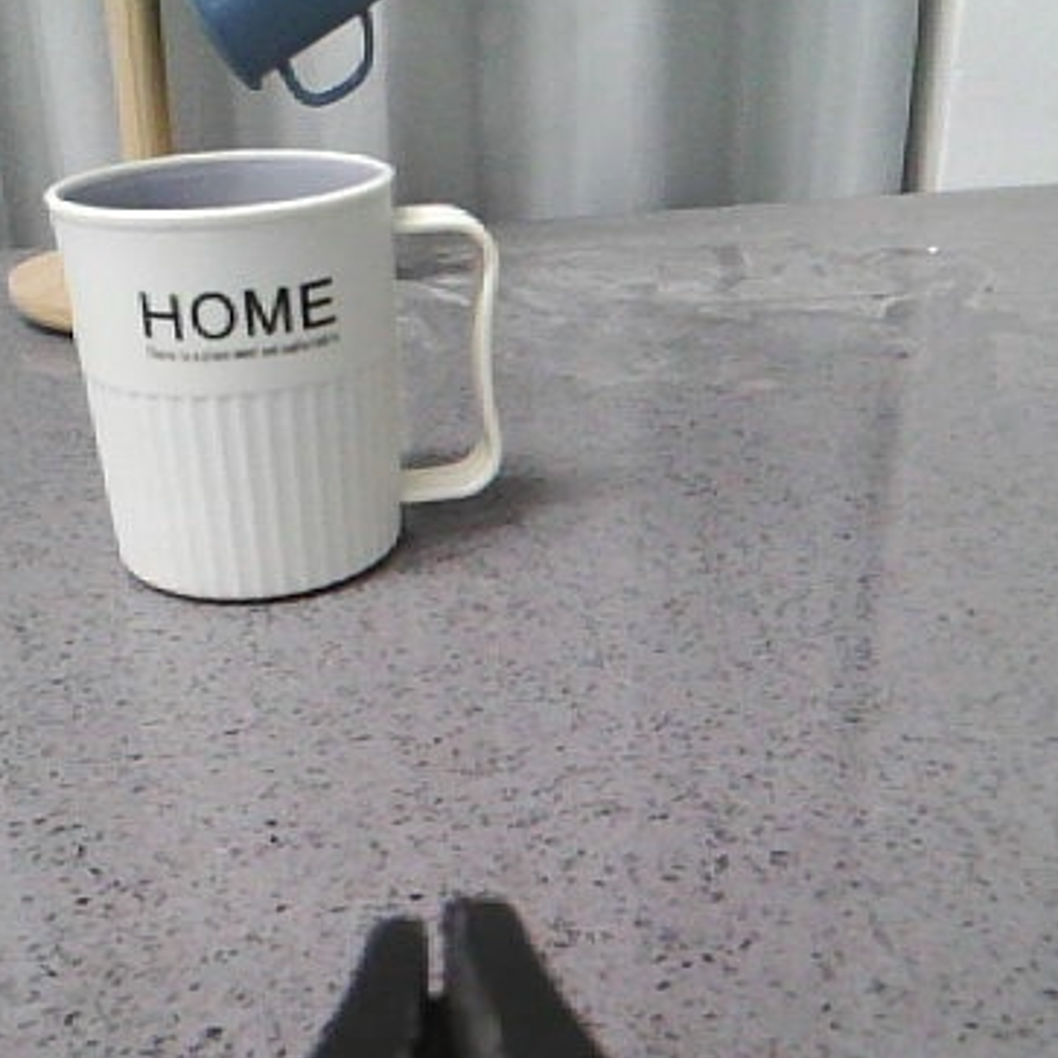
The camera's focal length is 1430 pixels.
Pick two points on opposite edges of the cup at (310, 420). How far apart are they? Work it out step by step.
Actual size ≈ 11.6 cm
Edge pixels: (254, 149), (344, 580)
Apparent size = √((344 − 254)² + (580 − 149)²) = 440 px
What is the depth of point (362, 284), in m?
0.338
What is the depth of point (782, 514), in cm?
39.9
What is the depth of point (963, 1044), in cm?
21.9
